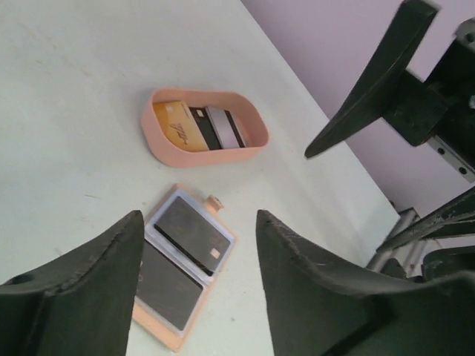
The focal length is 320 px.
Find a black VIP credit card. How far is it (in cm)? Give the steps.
Position in the image: (169, 291)
Edges: (148, 305), (178, 268)
Apparent size = √((178 - 148)² + (305 - 268)²) = 48 px
Physical size ≈ 4.8 cm
Depth = focal length × physical size / apparent size = 320 × 4.8 / 48 = 32.0 cm
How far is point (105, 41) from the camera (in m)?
0.454
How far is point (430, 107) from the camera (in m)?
0.225
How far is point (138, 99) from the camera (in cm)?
43.5
